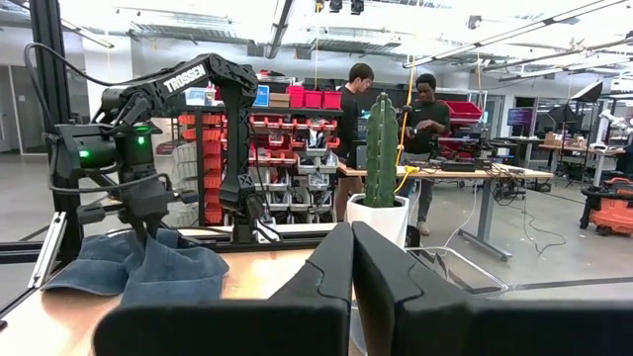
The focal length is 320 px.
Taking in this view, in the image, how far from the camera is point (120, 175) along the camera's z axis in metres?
0.512

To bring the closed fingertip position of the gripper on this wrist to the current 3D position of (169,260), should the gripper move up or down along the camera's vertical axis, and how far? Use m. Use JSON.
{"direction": "down", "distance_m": 0.122}

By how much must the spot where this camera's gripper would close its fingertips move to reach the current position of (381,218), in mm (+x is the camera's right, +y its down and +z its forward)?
(120, 60, 550)

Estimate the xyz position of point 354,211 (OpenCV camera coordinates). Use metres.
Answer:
(0.080, 0.068, 0.695)

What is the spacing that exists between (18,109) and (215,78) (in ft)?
21.114

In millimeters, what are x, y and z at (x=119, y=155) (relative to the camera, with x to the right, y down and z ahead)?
(-316, -38, 505)

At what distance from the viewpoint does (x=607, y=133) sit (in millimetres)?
4639

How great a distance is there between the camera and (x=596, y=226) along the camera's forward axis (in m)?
3.605

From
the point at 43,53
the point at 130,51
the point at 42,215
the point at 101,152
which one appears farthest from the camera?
the point at 130,51

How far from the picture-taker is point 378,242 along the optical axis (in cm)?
8.5

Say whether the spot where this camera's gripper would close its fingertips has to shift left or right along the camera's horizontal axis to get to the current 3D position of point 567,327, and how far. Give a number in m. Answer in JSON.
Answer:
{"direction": "right", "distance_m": 0.017}

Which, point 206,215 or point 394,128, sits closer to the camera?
point 394,128

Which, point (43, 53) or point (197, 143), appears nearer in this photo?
point (43, 53)

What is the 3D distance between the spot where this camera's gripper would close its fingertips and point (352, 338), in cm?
40.6

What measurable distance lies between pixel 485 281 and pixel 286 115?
1.991 meters

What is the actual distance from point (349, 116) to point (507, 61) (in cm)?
460.0

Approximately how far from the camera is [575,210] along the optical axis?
14.416 ft

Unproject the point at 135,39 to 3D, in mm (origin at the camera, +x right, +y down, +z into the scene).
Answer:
(-2929, -2260, 5086)

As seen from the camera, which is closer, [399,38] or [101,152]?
[101,152]

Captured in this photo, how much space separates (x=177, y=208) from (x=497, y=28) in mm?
5274

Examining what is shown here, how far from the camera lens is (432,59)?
5643mm

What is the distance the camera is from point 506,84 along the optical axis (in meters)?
5.638

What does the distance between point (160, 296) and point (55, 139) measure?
27.9 centimetres

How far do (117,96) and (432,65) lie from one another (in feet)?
19.723

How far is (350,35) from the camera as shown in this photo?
203.73 inches

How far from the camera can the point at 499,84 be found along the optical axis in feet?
18.482

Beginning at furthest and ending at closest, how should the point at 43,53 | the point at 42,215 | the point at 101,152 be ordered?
the point at 42,215
the point at 43,53
the point at 101,152
